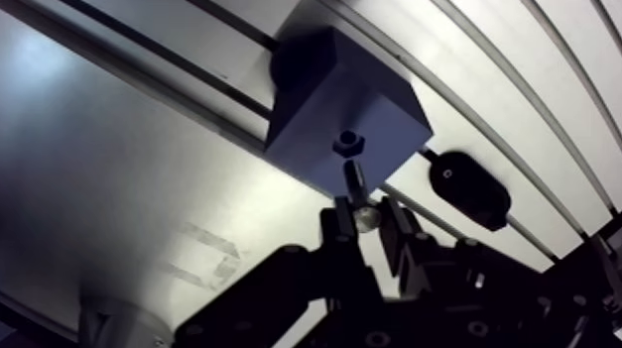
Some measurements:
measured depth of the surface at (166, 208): 34.5 cm
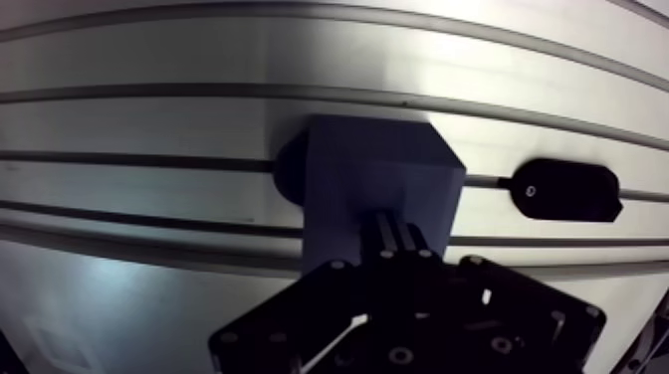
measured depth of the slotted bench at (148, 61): 21.2 cm
